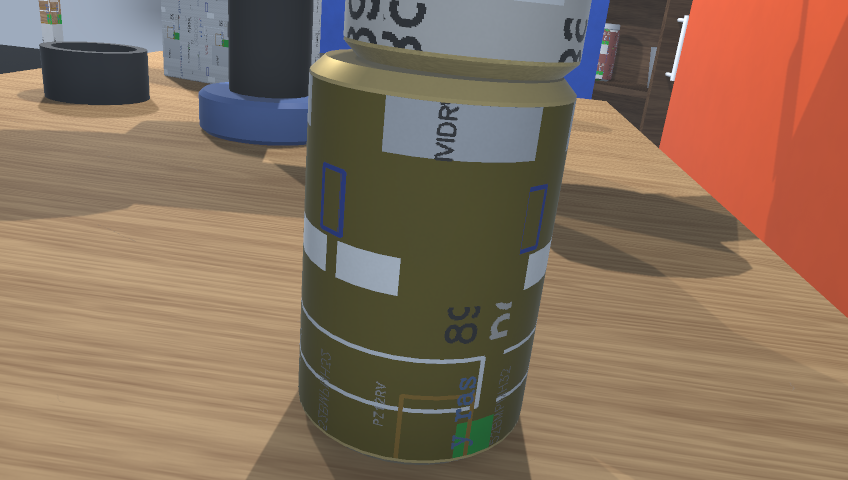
Could you estimate how much farther the point at x=619, y=444 is from the camera than the can @ x=424, y=253? Give it in inches. Tell me briefly.
With the can @ x=424, y=253 set to zero depth, the point at x=619, y=444 sits at 1.8 in.

Could you estimate how much farther the point at x=558, y=216 is from the camera than the point at x=352, y=173? Give it in inches. Tell me briefly.
With the point at x=352, y=173 set to zero depth, the point at x=558, y=216 sits at 10.6 in.

Could you estimate how much farther the point at x=289, y=269 is from the camera than the point at x=349, y=50? Give it in inches. Tell me briefly.
With the point at x=349, y=50 set to zero depth, the point at x=289, y=269 sits at 4.6 in.

How far into the scene is the point at x=458, y=399, counting from the camera? Give it in inches. Tell me briefly.
Looking through the camera, the point at x=458, y=399 is about 7.0 in away.

Range to the point at x=419, y=361? Give it in inches. Tell me briefly.
The depth of the point at x=419, y=361 is 6.8 in.

How far off is the can @ x=424, y=253 from the point at x=619, y=444? Give it in inches. Tell me briefly.
The straight-line distance between the point at x=619, y=444 and the can @ x=424, y=253 is 3.9 in.

